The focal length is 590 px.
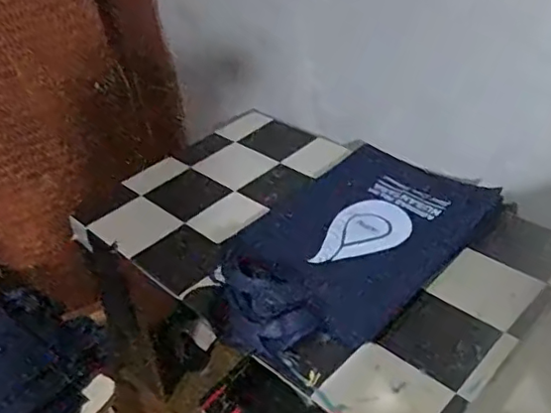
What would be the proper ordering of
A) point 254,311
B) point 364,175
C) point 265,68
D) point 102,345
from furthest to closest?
point 265,68 > point 102,345 > point 364,175 > point 254,311

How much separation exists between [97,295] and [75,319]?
0.07 m

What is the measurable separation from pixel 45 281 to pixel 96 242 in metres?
0.13

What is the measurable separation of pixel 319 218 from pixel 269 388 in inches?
13.83

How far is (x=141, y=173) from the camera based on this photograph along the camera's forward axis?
4.079ft

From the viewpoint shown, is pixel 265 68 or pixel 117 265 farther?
pixel 265 68

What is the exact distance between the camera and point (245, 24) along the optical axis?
4.821ft

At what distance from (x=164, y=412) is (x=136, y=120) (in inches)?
28.49

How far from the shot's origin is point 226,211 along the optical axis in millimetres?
1107

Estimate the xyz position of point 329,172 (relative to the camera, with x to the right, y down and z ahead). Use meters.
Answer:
(0.108, -0.069, 1.179)

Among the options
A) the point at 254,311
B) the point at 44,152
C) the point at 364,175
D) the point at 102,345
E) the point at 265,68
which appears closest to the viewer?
the point at 254,311

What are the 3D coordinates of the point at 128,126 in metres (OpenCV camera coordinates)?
(-0.279, -0.151, 1.114)

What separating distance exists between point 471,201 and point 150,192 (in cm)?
63.8

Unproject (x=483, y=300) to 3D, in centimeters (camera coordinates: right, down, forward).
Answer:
(32.2, 14.5, 91.1)

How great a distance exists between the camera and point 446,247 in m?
0.99

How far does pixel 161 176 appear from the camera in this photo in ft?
4.08

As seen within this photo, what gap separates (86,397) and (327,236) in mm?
635

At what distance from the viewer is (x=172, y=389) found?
1.41 meters

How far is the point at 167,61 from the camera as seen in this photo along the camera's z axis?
1.23 meters

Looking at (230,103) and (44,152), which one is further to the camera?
(230,103)

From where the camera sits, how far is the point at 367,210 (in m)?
1.05

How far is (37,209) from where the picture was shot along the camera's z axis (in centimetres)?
107.8
